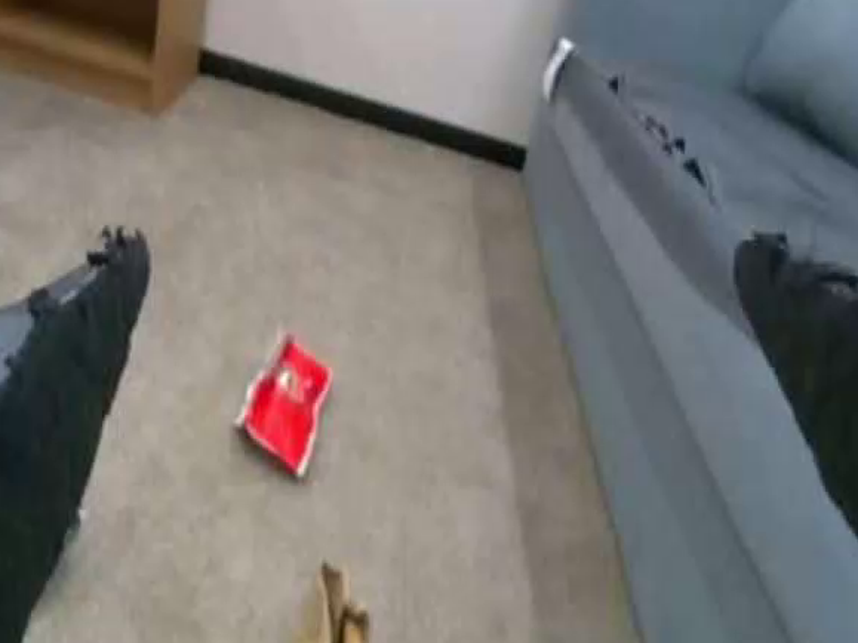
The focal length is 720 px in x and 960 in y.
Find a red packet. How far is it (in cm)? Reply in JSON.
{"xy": [285, 396], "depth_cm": 80.7}
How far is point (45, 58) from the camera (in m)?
1.450
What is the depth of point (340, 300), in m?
1.086
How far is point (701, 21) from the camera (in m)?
1.522
